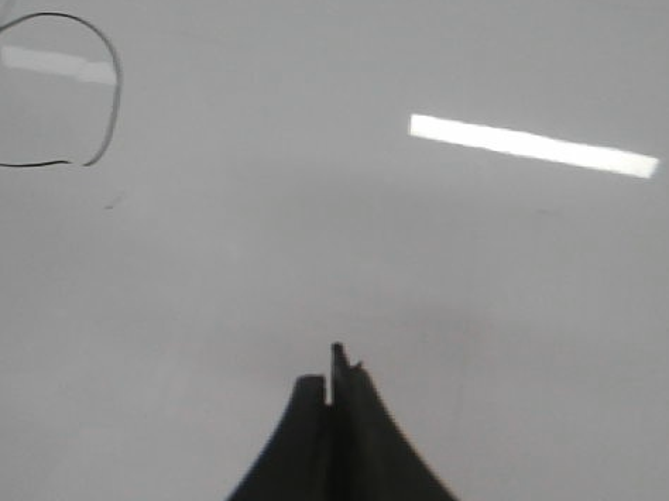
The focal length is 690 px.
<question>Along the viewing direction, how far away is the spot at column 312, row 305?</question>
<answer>34.7 cm.</answer>
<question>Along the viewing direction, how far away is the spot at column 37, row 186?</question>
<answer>36.7 cm.</answer>
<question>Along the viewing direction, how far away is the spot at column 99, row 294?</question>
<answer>36.7 cm.</answer>
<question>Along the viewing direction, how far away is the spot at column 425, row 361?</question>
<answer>34.0 cm.</answer>
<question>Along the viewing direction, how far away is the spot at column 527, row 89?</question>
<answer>32.0 cm.</answer>
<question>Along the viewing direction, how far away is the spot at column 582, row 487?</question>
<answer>33.2 cm.</answer>
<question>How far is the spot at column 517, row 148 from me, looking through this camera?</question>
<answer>32.3 cm.</answer>
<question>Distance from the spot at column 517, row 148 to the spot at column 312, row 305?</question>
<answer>12.4 cm.</answer>
